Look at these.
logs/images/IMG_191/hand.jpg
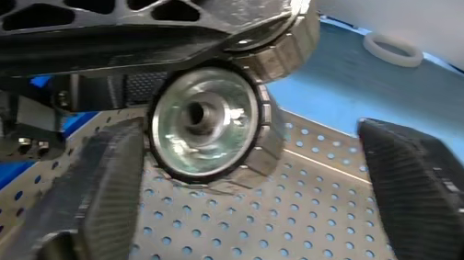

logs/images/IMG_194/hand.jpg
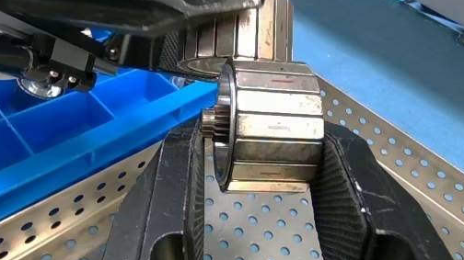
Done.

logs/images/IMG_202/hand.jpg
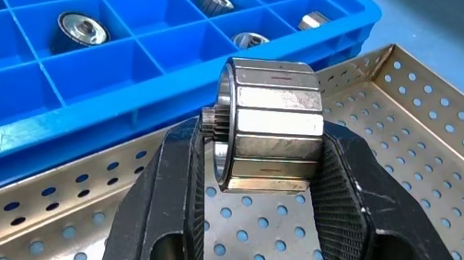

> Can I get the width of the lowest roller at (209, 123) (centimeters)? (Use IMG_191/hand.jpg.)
3.8 centimeters.
